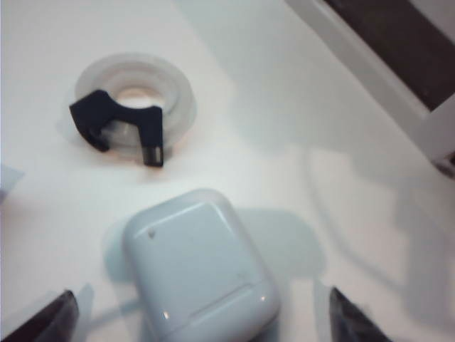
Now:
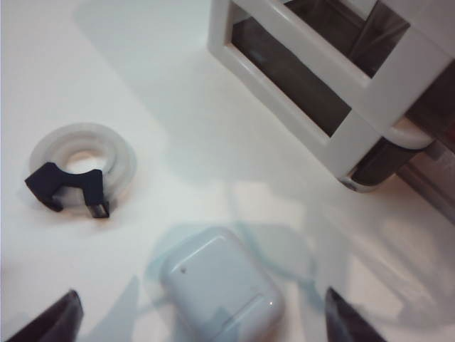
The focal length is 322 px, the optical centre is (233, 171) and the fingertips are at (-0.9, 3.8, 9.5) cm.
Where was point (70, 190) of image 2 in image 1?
[122, 126]
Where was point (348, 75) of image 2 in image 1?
out of view
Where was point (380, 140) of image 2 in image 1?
out of view
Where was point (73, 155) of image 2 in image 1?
[125, 90]
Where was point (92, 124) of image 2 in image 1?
[153, 56]
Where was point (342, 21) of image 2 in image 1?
out of view
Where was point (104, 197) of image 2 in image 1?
[162, 140]
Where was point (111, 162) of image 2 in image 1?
[171, 102]
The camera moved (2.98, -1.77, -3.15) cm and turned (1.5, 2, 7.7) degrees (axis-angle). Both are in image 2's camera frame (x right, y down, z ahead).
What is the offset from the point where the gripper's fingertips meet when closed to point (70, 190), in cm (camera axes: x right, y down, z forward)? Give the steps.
Same point in image 1: (122, 126)
Lens distortion: small
Without the rotation = (122, 126) rotated by (-1.5, -2, -7.7) degrees = (105, 150)
Shift in y = 150 − 190 = -40 px
Pixels from centre = 150 − 171 = -21 px
Depth = (focal length × move down − pixels from centre × move ahead) ÷ shift = (322 × (-1.77) − (-21) × (-3.15)) ÷ (-40) = (-569.94 − 66.15) ÷ (-40) = -636.09 ÷ (-40) = 15.9 cm
Right of the camera = (x − centre x) × depth ÷ focal length = (70 − 233) × 15.9 ÷ 322 = -8.0 cm
Down from the camera = (y − centre y) × depth ÷ focal length = (190 − 171) × 15.9 ÷ 322 = 0.9 cm
Offset = (right, down, depth) − fingertips = (-8.0, 0.9, 15.9) − (-0.9, 3.8, 9.5) = (-7.1, -2.9, 6.4) cm
Between the fingers? no
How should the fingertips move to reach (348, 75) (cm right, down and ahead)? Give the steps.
Same point in image 1: out of view, so can't triangulate
Depth by eye ≈ 16.0 cm
Right of the camera = (x − centre x) × depth ÷ focal length = (348 − 233) × 16.0 ÷ 322 = 5.7 cm
Down from the camera = (y − centre y) × depth ÷ focal length = (75 − 171) × 16.0 ÷ 322 = -4.8 cm
Offset = (right, down, depth) − fingertips = (5.7, -4.8, 16.0) − (-0.9, 3.8, 9.5) = (6.6, -8.6, 6.5) cm
Between the fingers? no
